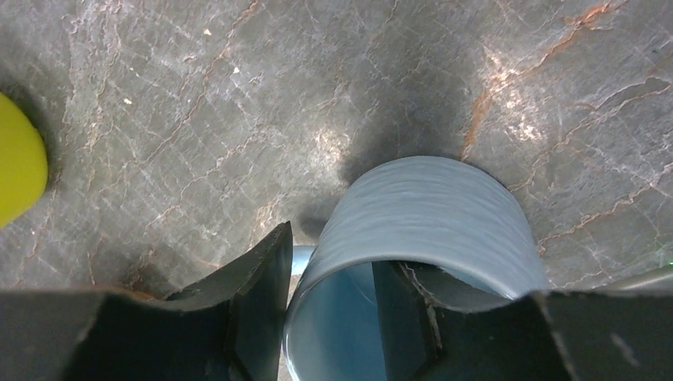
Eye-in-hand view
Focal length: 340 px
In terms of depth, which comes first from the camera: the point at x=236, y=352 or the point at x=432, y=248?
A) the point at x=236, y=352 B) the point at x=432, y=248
A) the point at x=236, y=352
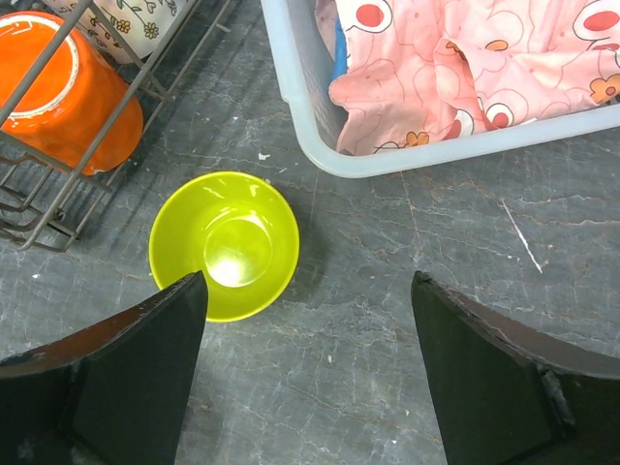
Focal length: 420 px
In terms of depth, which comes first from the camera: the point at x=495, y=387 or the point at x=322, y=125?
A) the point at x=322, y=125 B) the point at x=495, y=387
B) the point at x=495, y=387
